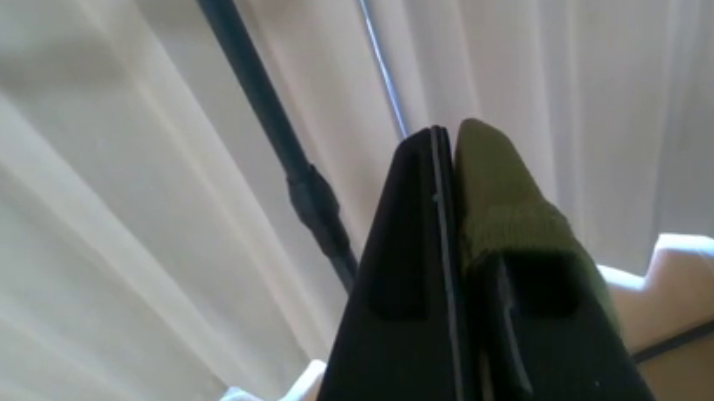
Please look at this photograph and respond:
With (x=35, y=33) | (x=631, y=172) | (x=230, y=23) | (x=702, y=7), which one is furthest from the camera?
(x=631, y=172)

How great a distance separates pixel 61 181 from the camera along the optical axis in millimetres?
709

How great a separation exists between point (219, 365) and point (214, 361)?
0.01m

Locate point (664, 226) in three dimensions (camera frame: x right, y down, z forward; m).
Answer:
(0.635, 0.054, 1.121)

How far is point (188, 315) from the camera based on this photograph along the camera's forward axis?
96.5 cm

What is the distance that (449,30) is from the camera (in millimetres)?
682

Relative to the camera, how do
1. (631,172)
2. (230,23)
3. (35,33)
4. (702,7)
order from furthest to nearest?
(631,172) → (702,7) → (35,33) → (230,23)

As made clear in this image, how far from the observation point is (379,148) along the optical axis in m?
0.78

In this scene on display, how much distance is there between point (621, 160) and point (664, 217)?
293 mm

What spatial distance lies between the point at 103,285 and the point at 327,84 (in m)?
0.49

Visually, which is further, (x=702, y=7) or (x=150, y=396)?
(x=150, y=396)

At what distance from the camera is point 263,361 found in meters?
1.11

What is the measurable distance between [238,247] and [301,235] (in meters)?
0.11

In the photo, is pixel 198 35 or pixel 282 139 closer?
pixel 282 139

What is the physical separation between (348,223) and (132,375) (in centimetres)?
49.1

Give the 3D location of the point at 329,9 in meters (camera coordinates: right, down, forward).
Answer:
(-0.030, -0.211, 0.616)

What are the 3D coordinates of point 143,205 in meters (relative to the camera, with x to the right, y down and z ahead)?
(-0.278, 0.005, 0.768)

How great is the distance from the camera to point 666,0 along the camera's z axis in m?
0.67

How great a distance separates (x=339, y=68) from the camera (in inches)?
26.72

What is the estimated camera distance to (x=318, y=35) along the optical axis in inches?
25.48

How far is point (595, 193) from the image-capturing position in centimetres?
97.2

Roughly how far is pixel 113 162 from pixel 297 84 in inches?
9.50

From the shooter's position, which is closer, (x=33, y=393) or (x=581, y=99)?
(x=581, y=99)
